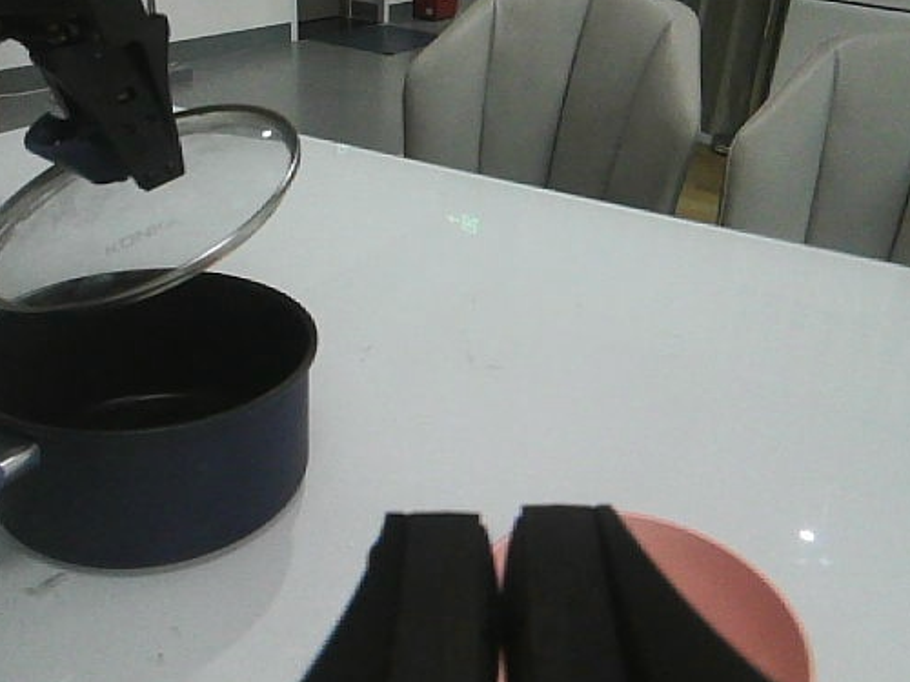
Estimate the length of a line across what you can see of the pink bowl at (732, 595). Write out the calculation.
True span ≈ 9.4 cm
Edges: (656, 519), (813, 676)
Span in pixels = √((813 − 656)² + (676 − 519)²) = 222 px
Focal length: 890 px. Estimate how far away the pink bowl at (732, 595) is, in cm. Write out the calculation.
Distance = focal length × true span / span in pixels = 890 × 9.4 / 222 = 37.7 cm
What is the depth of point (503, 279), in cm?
77.0
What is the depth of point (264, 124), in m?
0.48
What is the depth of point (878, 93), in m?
1.24
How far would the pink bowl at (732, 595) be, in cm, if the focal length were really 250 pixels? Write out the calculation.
Distance = focal length × true span / span in pixels = 250 × 9.4 / 222 = 10.6 cm
